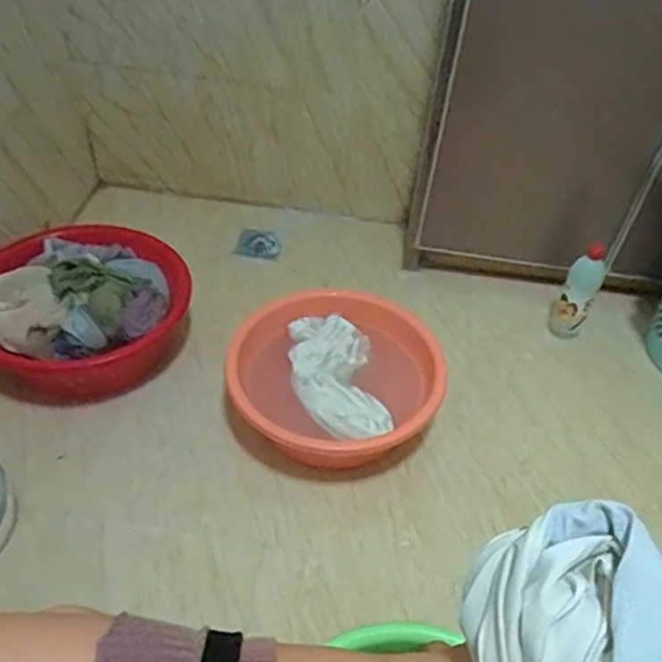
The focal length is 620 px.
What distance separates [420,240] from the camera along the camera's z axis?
130.8 cm

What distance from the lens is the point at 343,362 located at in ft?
3.424

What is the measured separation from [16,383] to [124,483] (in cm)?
25.8

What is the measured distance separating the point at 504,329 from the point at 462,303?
0.322ft

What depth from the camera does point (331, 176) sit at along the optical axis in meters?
1.431

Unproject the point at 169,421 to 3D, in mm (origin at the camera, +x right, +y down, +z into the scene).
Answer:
(-273, 154, 1054)

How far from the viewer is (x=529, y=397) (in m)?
1.128

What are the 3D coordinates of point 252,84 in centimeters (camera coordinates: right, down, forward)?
(-16.2, -50.6, 133.5)

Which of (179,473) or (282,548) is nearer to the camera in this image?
(282,548)

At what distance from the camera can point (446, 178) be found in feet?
4.010

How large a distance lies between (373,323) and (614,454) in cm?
46.2

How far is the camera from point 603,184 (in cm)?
117.7

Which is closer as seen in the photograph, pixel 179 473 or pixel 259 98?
pixel 179 473

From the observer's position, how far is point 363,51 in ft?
4.042

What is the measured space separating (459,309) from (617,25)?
0.532 m

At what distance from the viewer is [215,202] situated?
1527 millimetres

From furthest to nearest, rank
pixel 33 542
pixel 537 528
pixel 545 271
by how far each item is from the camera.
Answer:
pixel 545 271 → pixel 33 542 → pixel 537 528

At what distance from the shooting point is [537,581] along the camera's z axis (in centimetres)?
26.7

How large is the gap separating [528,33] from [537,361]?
0.560 meters

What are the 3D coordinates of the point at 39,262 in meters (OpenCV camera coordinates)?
(-0.526, -0.123, 1.148)

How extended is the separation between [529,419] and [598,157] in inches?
19.42

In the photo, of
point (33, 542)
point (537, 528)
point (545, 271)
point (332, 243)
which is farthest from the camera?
point (332, 243)

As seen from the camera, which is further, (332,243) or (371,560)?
(332,243)
